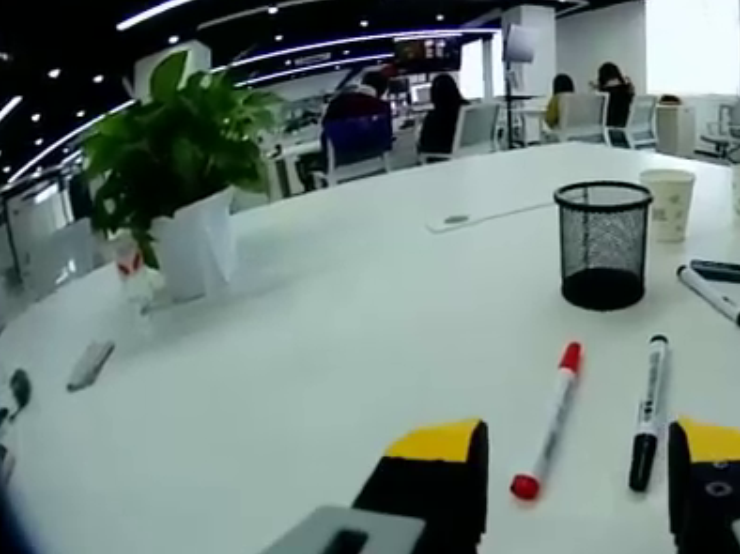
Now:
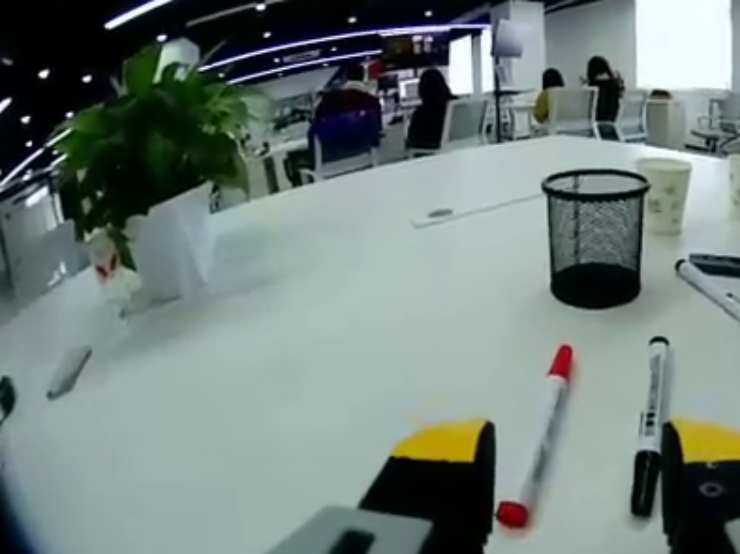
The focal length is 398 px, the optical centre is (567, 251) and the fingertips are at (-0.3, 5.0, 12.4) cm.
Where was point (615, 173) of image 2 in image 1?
[621, 185]
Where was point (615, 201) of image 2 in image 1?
[621, 212]
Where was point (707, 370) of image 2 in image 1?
[703, 368]
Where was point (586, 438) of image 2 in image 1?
[592, 424]
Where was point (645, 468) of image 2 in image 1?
[642, 450]
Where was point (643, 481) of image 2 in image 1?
[641, 461]
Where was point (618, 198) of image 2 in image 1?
[624, 209]
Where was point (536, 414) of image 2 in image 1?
[546, 402]
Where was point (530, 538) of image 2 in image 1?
[540, 509]
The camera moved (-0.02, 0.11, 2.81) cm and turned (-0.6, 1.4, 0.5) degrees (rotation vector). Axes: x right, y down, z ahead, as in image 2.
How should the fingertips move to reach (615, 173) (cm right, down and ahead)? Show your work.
In image 1: (621, 185)
Lens distortion: small
Without the rotation = (621, 185) rotated by (0.6, -1.4, -0.5) degrees = (611, 180)
Disparity in y = 180 - 173 = 7 px, too small to triangulate
Depth by eye ≈ 35.9 cm
Right of the camera = (x - centre x) · depth / focal length = (615 - 567) · 35.9 / 398 = 4.3 cm
Down from the camera = (y - centre y) · depth / focal length = (173 - 251) · 35.9 / 398 = -7.0 cm
From the fingertips = (right, down, depth) - fingertips = (4.3, -7.0, 35.9) - (-0.3, 5.0, 12.4) = (4.6, -12.0, 23.5) cm
Between the fingers? no
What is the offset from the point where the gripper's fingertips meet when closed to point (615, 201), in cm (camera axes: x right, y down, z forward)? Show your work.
In image 1: (621, 212)
Lens distortion: small
Without the rotation = (621, 212) rotated by (0.6, -1.4, -0.5) degrees = (611, 207)
Disparity in y = 207 - 201 = 6 px, too small to triangulate
Depth by eye ≈ 29.2 cm
Right of the camera = (x - centre x) · depth / focal length = (615 - 567) · 29.2 / 398 = 3.5 cm
Down from the camera = (y - centre y) · depth / focal length = (201 - 251) · 29.2 / 398 = -3.7 cm
From the fingertips = (right, down, depth) - fingertips = (3.5, -3.7, 29.2) - (-0.3, 5.0, 12.4) = (3.8, -8.7, 16.8) cm
Between the fingers? no
